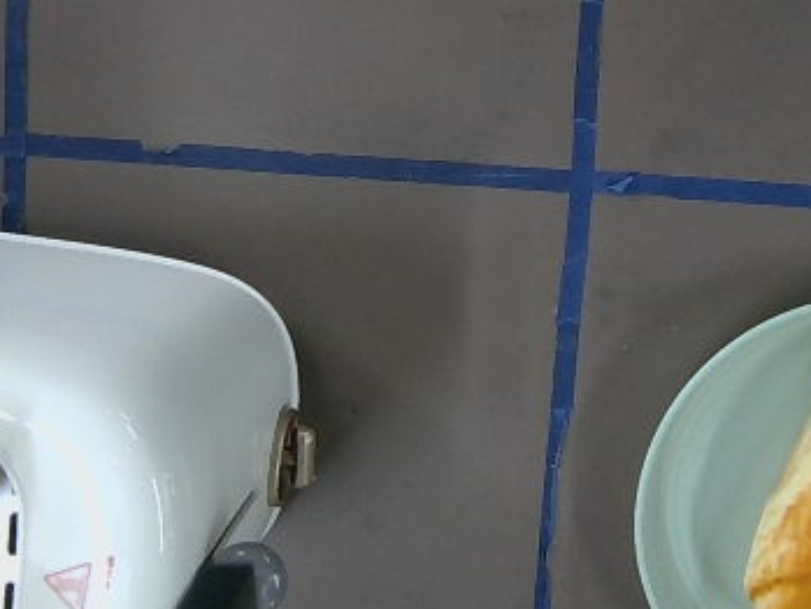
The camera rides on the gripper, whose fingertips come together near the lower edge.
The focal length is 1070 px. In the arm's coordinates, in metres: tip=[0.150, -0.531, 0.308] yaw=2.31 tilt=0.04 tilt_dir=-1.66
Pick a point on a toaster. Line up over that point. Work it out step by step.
Toaster: at (117, 382)
Where the gripper would land: (547, 278)
Gap right in the image ≈ -0.135 m
Gap up in the image ≈ -0.010 m
Image right, in the arm's axes = (cos(yaw), sin(yaw)) = (cos(2.31), sin(2.31)) = (-0.674, 0.739)
Image up, in the arm's axes = (-sin(yaw), cos(yaw)) = (-0.739, -0.674)
Move = gap right × image right + gap up × image up = -0.135 × (-0.674, 0.739) + (-0.010) × (-0.739, -0.674) = (0.098, -0.093) m
Goal = tip + move = (0.150, -0.531) + (0.098, -0.093) = (0.248, -0.624) m
Distance to move = √(0.098² + (-0.093)²) = 0.135 m
Lined up before the move (within 0.02 m)? 0.135 ≥ 0.02, so no
